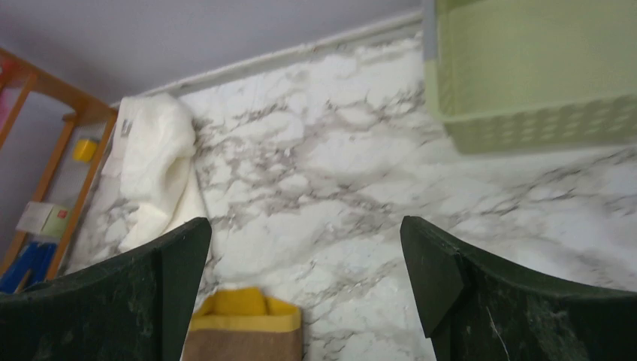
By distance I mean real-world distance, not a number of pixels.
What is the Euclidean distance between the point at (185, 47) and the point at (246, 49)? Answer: Just about 10.3 centimetres.
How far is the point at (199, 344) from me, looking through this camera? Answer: Maybe 35.3 centimetres.
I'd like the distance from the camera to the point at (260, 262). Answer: 38.8 centimetres.
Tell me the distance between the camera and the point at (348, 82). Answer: About 42.1 centimetres.
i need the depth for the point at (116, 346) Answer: The point at (116, 346) sits about 7.9 centimetres away.
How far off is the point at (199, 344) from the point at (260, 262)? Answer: They're about 10.8 centimetres apart.
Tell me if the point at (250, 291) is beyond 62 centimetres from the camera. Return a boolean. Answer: False
